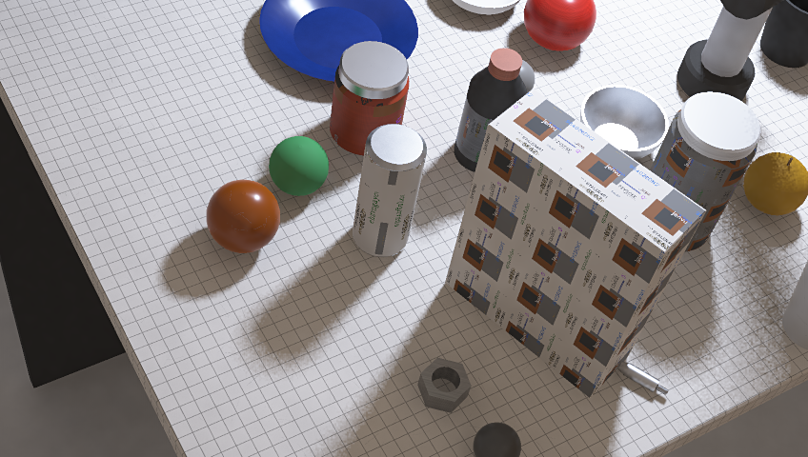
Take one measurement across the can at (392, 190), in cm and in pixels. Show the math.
Physical size ≈ 5.2 cm
Opposite edges: (359, 184), (417, 196)
Apparent size = √((417 - 359)² + (196 - 184)²) = 59 px
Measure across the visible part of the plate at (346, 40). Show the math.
Physical size ≈ 16.1 cm
Opposite edges: (264, 40), (416, 40)
Apparent size = 416 - 264 = 152 px
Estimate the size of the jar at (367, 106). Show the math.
Physical size ≈ 11.2 cm
Opposite edges: (361, 155), (377, 42)
Apparent size = √((377 - 361)² + (155 - 42)²) = 114 px
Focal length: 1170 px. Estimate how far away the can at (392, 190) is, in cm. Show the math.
Distance = focal length · physical size / apparent size = 1170 · 5.2 / 59 = 103.1 cm
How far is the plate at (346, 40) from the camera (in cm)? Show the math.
Distance = focal length · physical size / apparent size = 1170 · 16.1 / 152 = 123.9 cm
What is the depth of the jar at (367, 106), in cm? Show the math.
Distance = focal length · physical size / apparent size = 1170 · 11.2 / 114 = 114.9 cm
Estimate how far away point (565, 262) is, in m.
0.94
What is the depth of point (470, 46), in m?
1.28
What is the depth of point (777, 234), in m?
1.17
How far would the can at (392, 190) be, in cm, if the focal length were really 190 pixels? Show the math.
Distance = focal length · physical size / apparent size = 190 · 5.2 / 59 = 16.7 cm
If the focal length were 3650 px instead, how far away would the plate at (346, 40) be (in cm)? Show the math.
Distance = focal length · physical size / apparent size = 3650 · 16.1 / 152 = 386.6 cm
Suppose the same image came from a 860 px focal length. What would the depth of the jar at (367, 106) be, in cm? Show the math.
Distance = focal length · physical size / apparent size = 860 · 11.2 / 114 = 84.5 cm
